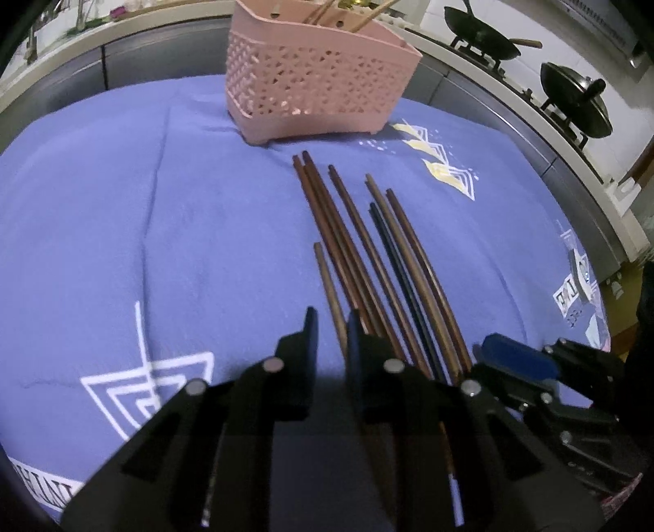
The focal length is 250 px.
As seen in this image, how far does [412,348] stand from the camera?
135mm

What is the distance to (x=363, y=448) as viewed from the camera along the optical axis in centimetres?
10.3

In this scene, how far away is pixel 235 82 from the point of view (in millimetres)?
159

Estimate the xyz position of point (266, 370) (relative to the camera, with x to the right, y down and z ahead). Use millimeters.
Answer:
(-22, 37, 76)

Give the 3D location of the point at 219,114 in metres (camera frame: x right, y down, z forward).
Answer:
(-0.108, -0.139, 0.197)

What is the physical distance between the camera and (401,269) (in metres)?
0.16

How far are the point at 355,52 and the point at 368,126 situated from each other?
94 millimetres

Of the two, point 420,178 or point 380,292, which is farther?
point 420,178

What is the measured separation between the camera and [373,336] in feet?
0.32

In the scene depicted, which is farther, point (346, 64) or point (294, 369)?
point (346, 64)

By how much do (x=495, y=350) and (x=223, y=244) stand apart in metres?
0.18

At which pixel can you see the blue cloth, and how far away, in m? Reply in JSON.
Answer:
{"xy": [122, 213], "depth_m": 0.121}

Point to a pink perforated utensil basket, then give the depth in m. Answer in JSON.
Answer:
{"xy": [310, 86], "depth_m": 0.160}

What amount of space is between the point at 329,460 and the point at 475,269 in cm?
17.8

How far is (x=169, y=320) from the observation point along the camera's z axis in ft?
0.35

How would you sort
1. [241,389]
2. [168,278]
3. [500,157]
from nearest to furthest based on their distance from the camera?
1. [241,389]
2. [168,278]
3. [500,157]

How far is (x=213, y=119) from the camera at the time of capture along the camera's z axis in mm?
190

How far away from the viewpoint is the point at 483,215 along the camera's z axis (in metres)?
0.23

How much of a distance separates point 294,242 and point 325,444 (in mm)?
115
